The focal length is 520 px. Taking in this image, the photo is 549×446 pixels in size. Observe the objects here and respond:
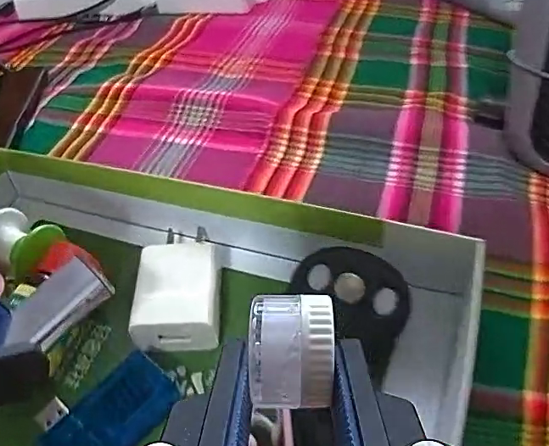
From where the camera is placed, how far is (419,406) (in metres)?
0.174

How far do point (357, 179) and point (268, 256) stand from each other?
68mm

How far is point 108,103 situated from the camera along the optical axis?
12.63 inches

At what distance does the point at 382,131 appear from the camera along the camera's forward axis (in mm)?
275

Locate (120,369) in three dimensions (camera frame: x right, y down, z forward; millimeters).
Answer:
(-55, 52, 176)

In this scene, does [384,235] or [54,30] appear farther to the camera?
[54,30]

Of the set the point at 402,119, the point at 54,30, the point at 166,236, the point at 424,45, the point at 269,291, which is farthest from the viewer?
the point at 54,30

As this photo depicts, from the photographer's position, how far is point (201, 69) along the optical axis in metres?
0.345

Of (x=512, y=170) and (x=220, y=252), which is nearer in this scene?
(x=220, y=252)

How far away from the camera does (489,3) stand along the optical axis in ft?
1.210

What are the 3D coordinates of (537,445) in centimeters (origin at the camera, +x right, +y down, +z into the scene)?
(9.4, 8.0, 15.8)

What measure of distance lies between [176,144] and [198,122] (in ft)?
0.068

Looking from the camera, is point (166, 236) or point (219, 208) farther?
point (166, 236)

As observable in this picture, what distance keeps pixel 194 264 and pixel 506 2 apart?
323 millimetres

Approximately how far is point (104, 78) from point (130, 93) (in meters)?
0.042

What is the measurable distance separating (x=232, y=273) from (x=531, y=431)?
137 millimetres

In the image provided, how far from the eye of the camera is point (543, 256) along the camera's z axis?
0.215 meters

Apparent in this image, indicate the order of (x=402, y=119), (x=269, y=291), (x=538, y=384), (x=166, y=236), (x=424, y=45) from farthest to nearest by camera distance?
(x=424, y=45), (x=402, y=119), (x=166, y=236), (x=269, y=291), (x=538, y=384)

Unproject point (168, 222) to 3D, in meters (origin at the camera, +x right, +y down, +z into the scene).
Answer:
(-0.048, 0.000, 0.233)

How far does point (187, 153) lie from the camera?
0.282 m

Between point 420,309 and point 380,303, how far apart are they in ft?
0.089

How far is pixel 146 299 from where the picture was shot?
19.1 cm

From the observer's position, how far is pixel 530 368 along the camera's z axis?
180 mm
